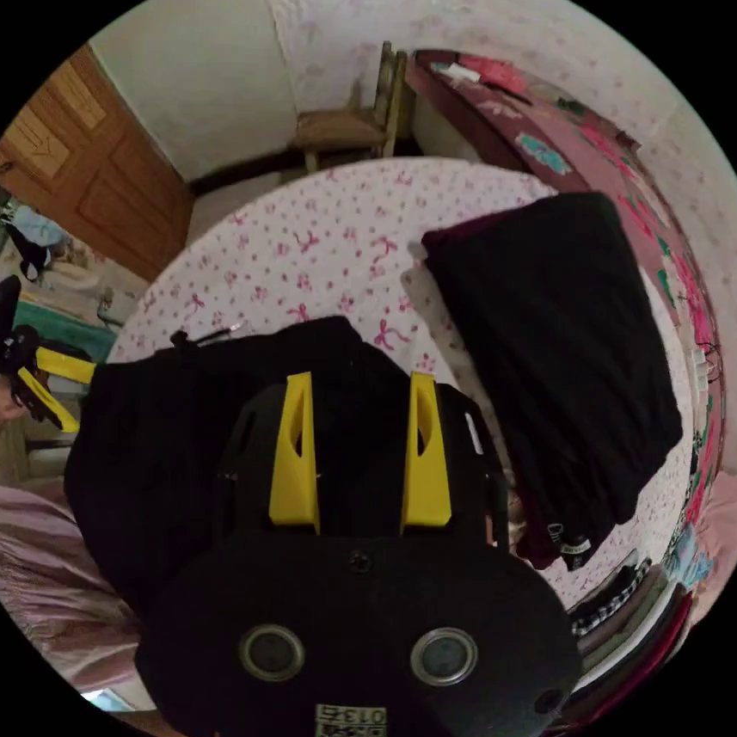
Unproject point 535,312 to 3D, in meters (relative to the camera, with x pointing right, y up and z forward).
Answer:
(0.124, 0.042, 0.153)

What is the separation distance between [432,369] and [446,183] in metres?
0.217

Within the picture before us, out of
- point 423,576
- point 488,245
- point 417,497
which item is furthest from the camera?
point 488,245

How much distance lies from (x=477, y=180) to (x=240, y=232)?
27.7 cm

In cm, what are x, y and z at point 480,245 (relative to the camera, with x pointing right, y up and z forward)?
(9.5, 10.4, 17.7)

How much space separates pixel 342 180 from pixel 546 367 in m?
0.266

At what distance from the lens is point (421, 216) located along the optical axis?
0.209m

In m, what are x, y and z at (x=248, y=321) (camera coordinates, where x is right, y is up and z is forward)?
(-0.101, 0.041, 0.187)

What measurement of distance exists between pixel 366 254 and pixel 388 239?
2.7 centimetres

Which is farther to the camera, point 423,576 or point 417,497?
point 417,497

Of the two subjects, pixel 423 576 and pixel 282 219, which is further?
pixel 282 219

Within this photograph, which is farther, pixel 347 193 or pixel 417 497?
pixel 347 193

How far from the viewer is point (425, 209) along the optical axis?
0.211m

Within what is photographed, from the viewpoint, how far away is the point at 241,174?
116.6 centimetres

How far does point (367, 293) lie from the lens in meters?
0.193

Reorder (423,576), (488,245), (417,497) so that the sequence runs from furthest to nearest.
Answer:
(488,245), (417,497), (423,576)

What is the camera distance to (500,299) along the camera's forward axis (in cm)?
16.6

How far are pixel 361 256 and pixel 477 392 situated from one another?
15.0 cm

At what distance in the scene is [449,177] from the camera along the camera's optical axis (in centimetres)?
22.2

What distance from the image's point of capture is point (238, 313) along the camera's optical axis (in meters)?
0.188

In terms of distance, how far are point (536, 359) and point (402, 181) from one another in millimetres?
224

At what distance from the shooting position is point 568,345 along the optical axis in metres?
0.142

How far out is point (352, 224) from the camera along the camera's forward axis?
0.205 m
